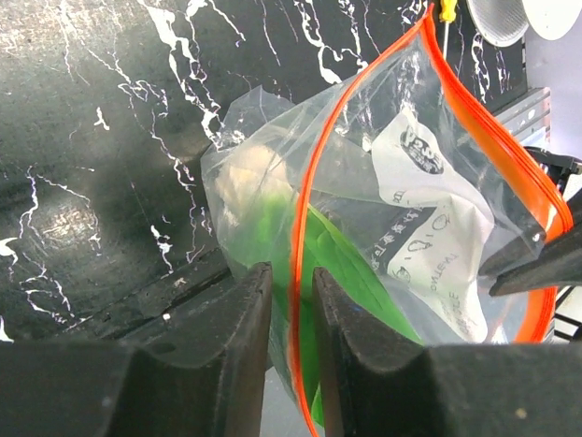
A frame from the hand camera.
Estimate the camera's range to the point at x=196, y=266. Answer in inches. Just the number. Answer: 14.0
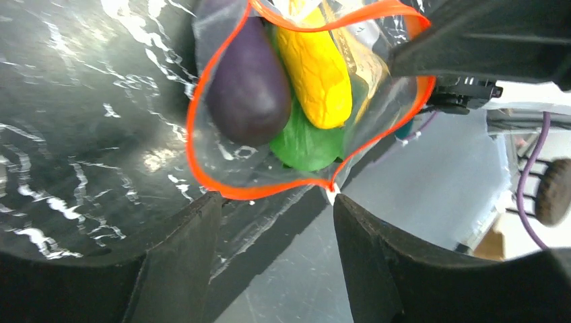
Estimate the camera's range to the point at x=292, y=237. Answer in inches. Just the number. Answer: 16.9
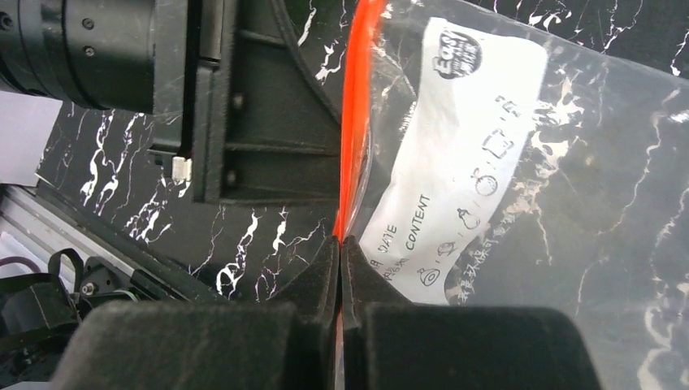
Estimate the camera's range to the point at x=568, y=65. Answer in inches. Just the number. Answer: 10.9
